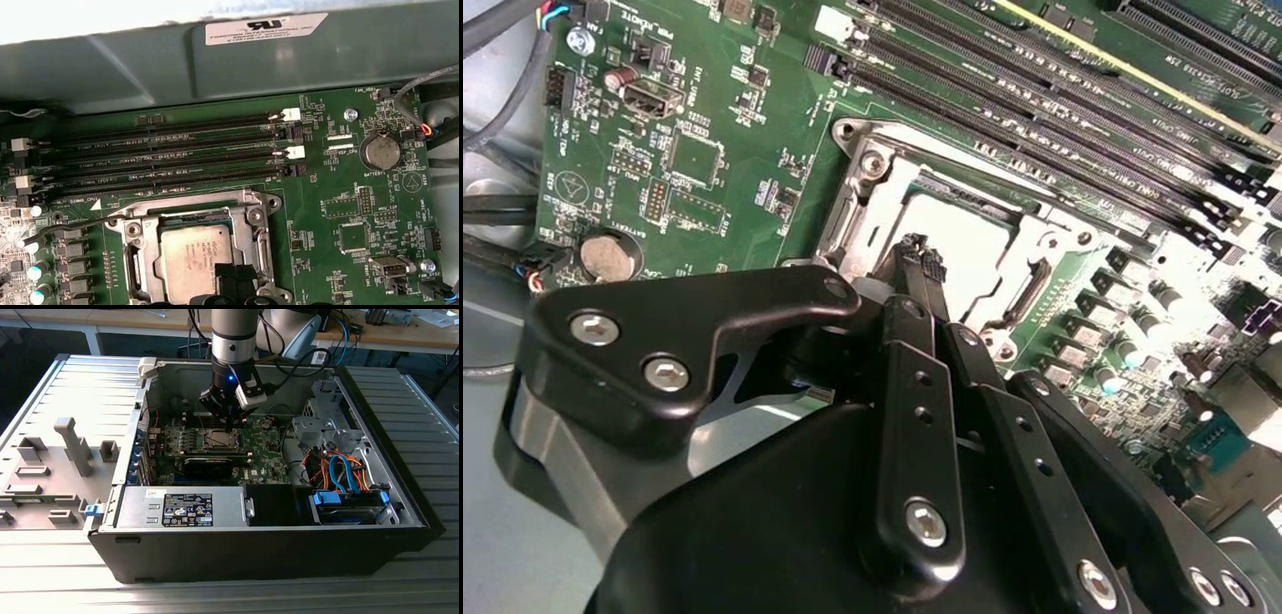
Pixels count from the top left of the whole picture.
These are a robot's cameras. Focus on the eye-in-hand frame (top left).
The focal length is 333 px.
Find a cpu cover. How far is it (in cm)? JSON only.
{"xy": [192, 213], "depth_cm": 19.2}
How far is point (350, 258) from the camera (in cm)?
19.5
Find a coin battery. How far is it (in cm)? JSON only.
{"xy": [381, 150], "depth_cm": 19.1}
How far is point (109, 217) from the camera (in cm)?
19.1
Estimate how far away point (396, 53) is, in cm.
13.0
